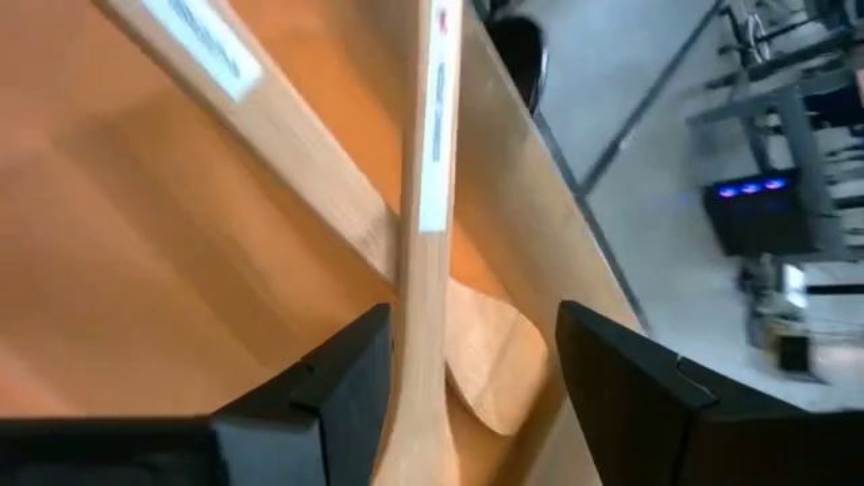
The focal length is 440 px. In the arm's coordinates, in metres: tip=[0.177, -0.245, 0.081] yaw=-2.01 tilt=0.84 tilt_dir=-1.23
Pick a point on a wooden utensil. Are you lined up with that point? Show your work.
Wooden utensil: pixel (191, 33)
Spot straight below the gripper: (322, 320)
Error right in the image ~ -0.067 m
Error up in the image ~ 0.065 m
Image right, in the arm's axes = (cos(yaw), sin(yaw)) = (cos(-2.01), sin(-2.01)) = (-0.425, -0.905)
Image up, in the arm's axes = (-sin(yaw), cos(yaw)) = (0.905, -0.425)
Move = error right * image right + error up * image up = -0.067 * (-0.425, -0.905) + 0.065 * (0.905, -0.425) = (0.087, 0.033) m
Goal = tip + move = (0.177, -0.245) + (0.087, 0.033) = (0.264, -0.212) m
Length of the move = sqrt(0.087**2 + 0.033**2) = 0.093 m
Lined up (within 0.02 m)? 0.093 >= 0.02, so no
